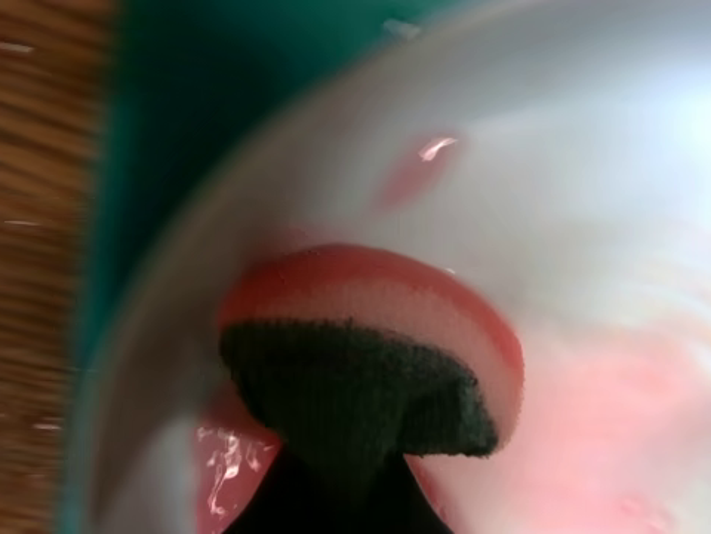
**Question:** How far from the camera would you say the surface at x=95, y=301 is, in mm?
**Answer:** Estimated at 84 millimetres.

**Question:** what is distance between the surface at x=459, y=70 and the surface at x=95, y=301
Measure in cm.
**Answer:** It's about 7.4 centimetres.

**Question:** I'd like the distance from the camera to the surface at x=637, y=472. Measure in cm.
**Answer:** Close to 10.5 centimetres.

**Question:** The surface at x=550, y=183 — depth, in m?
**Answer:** Roughly 0.086 metres.

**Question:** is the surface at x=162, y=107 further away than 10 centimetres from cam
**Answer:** No.

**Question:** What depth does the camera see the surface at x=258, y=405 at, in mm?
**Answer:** About 75 millimetres from the camera.

